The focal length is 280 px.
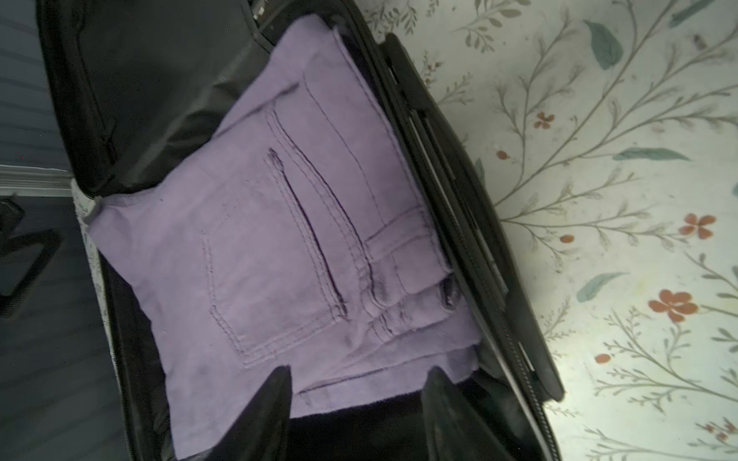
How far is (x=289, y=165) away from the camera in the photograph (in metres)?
0.20

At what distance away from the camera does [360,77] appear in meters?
0.16

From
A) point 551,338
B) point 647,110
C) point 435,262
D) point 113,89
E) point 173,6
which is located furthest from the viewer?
point 113,89

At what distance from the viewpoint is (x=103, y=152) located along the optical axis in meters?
0.32

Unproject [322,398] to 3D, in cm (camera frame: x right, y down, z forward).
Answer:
(-3.4, 11.3, 20.2)

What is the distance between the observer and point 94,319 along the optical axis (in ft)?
2.03

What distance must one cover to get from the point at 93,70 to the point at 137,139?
7.35 inches

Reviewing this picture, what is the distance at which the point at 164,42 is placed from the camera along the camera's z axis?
26.5 cm

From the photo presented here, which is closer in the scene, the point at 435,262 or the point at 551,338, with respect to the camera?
the point at 435,262

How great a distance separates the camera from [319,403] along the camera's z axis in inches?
8.01

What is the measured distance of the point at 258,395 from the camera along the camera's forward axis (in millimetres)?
78

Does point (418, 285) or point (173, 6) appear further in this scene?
point (173, 6)

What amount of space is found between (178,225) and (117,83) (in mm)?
198

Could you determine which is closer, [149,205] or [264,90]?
[264,90]

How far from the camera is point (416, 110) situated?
164mm

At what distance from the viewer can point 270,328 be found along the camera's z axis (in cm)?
21.7

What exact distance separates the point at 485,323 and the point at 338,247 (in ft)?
0.31

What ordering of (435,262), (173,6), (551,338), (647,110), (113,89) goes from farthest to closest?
(113,89), (173,6), (551,338), (647,110), (435,262)

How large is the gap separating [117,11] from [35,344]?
632mm

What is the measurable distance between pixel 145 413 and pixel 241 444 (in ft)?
1.08

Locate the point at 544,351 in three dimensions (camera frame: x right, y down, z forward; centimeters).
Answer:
(9.0, 5.8, 14.8)

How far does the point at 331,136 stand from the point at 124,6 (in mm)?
338

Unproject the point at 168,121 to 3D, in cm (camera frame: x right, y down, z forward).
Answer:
(-17.7, -9.0, 23.7)
